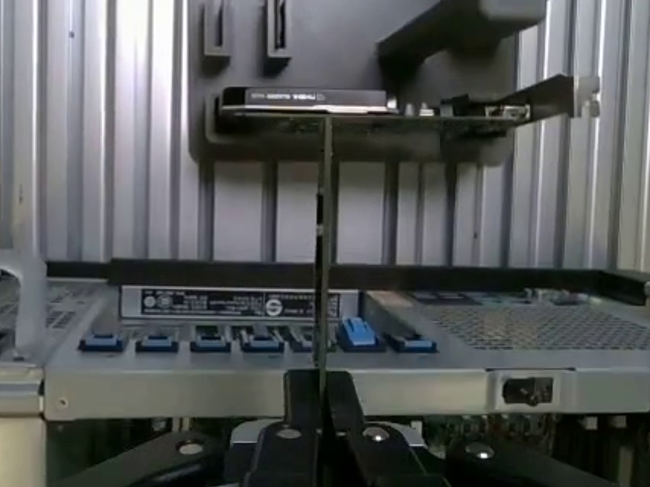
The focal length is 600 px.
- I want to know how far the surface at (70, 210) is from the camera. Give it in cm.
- 34.8 cm
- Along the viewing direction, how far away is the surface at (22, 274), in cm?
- 22.1 cm
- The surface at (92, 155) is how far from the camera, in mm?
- 348 mm
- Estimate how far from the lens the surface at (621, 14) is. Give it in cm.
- 41.8 cm
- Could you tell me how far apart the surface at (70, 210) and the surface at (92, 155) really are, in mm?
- 36 mm
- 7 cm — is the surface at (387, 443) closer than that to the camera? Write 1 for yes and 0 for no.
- 0
